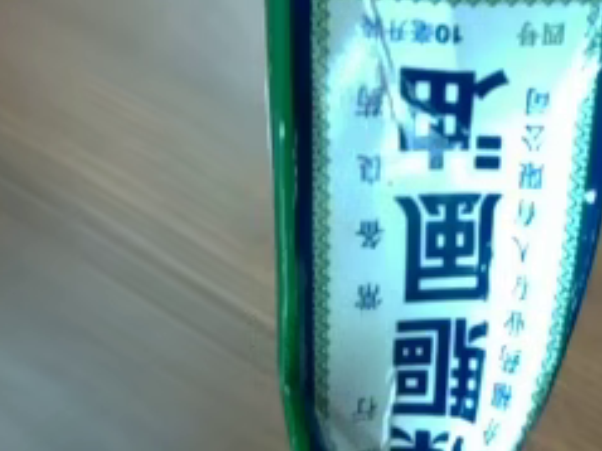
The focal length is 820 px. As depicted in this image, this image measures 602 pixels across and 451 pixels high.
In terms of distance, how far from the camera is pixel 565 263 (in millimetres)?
63

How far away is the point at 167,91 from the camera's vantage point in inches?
10.81

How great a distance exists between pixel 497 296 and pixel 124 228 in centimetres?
23.2

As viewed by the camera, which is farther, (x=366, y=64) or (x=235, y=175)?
(x=235, y=175)

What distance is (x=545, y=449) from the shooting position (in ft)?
0.726

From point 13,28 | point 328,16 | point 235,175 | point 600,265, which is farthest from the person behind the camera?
point 13,28

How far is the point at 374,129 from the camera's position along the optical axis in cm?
6.0

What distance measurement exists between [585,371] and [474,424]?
0.538 ft

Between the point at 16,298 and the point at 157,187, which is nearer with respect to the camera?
the point at 157,187

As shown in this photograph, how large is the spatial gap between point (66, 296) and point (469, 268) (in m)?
0.251

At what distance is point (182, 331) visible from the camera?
27.4cm

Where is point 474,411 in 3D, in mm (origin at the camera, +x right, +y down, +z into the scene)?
(14, 15, 66)

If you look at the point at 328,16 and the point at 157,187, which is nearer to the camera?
the point at 328,16

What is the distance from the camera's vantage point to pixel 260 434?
261 mm

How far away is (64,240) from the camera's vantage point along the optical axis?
295 mm

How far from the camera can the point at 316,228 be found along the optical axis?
0.063m

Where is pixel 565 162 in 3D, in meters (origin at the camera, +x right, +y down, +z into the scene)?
(0.020, -0.005, 0.060)

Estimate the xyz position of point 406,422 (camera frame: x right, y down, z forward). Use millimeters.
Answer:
(9, 16, 67)

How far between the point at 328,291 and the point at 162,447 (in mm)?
229

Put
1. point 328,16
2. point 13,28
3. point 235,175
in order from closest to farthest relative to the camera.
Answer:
point 328,16 < point 235,175 < point 13,28

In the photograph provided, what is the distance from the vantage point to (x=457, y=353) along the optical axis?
0.213 ft

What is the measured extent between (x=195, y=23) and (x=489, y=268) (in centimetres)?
22.3
